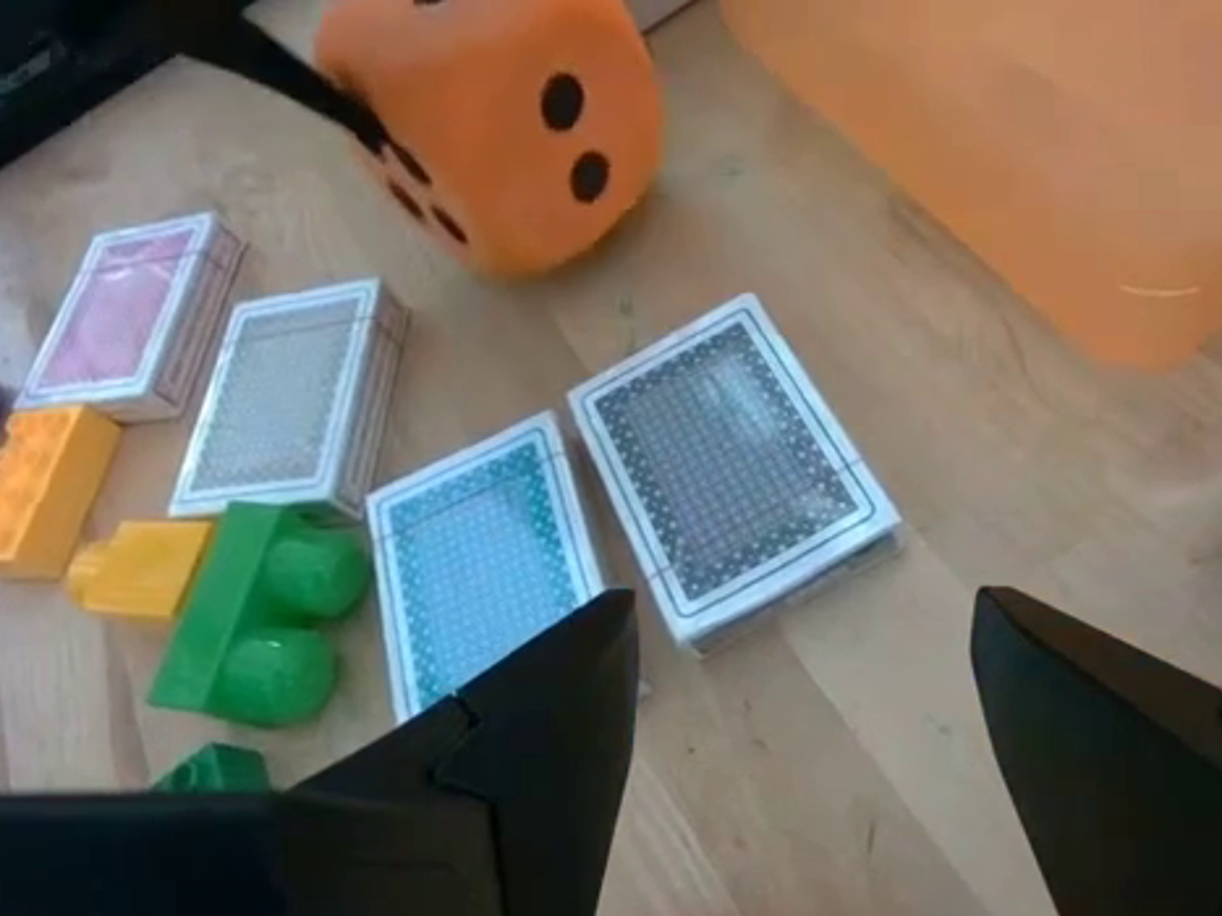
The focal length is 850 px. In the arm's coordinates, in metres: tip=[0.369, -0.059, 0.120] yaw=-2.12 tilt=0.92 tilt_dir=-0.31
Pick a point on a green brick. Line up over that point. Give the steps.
Green brick: at (244, 671)
Going straight down, the gripper lands at: (912, 783)
Error right in the picture: about -0.179 m
Error up in the picture: about 0.034 m
Picture right, in the arm's axes = (cos(yaw), sin(yaw)) = (cos(-2.12), sin(-2.12)) = (-0.522, -0.853)
Picture up, in the arm's axes = (-sin(yaw), cos(yaw)) = (0.853, -0.522)
Move = error right * picture right + error up * picture up = -0.179 * (-0.522, -0.853) + 0.034 * (0.853, -0.522) = (0.122, 0.135) m
New position = tip + move = (0.369, -0.059) + (0.122, 0.135) = (0.491, 0.076) m
Length of the move = sqrt(0.122^2 + 0.135^2) = 0.182 m
Lined up already (within 0.02 m)? 0.182 >= 0.02, so no
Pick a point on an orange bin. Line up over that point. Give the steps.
Orange bin: at (1165, 153)
Going straight down, the gripper lands at: (912, 783)
Error right in the picture: about 0.101 m
Error up in the picture: about 0.184 m
Picture right, in the arm's axes = (cos(yaw), sin(yaw)) = (cos(-2.12), sin(-2.12)) = (-0.522, -0.853)
Picture up, in the arm's axes = (-sin(yaw), cos(yaw)) = (0.853, -0.522)
Move = error right * picture right + error up * picture up = 0.101 * (-0.522, -0.853) + 0.184 * (0.853, -0.522) = (0.104, -0.182) m
New position = tip + move = (0.369, -0.059) + (0.104, -0.182) = (0.473, -0.241) m
Length of the move = sqrt(0.104^2 + (-0.182)^2) = 0.210 m
Lined up already (within 0.02 m)? 0.210 >= 0.02, so no
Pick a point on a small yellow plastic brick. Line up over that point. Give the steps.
Small yellow plastic brick: at (14, 540)
Going straight down, the gripper lands at: (912, 783)
Error right in the picture: about -0.297 m
Error up in the picture: about 0.091 m
Picture right, in the arm's axes = (cos(yaw), sin(yaw)) = (cos(-2.12), sin(-2.12)) = (-0.522, -0.853)
Picture up, in the arm's axes = (-sin(yaw), cos(yaw)) = (0.853, -0.522)
Move = error right * picture right + error up * picture up = -0.297 * (-0.522, -0.853) + 0.091 * (0.853, -0.522) = (0.233, 0.206) m
New position = tip + move = (0.369, -0.059) + (0.233, 0.206) = (0.602, 0.147) m
Length of the move = sqrt(0.233^2 + 0.206^2) = 0.311 m
Lined up already (within 0.02 m)? 0.311 >= 0.02, so no
